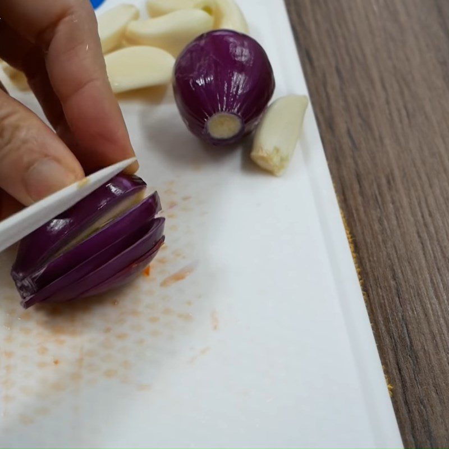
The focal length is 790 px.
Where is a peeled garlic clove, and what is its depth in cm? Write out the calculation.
Location: (169, 30)
Edges: (124, 38), (212, 22)
Size in the image = sqrt((212 - 124)^2 + (38 - 22)^2) = 89 px
True size: about 3.0 cm
Distance = focal length * true size / size in the image = 790 * 3.0 / 89 = 26.6 cm
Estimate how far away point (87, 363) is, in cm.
21.6
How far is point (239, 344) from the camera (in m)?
0.22
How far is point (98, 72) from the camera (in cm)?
22.8
